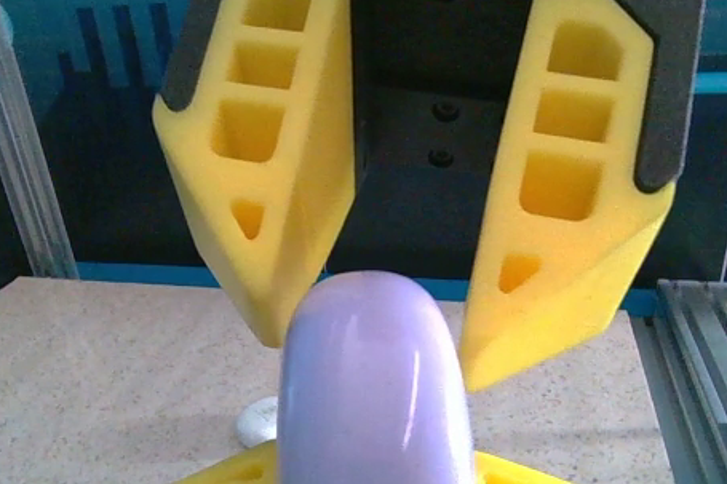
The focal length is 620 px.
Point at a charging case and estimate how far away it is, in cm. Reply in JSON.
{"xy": [377, 433], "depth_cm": 5.6}
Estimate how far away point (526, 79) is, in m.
0.093
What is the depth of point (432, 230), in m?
0.686
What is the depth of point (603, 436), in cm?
45.6
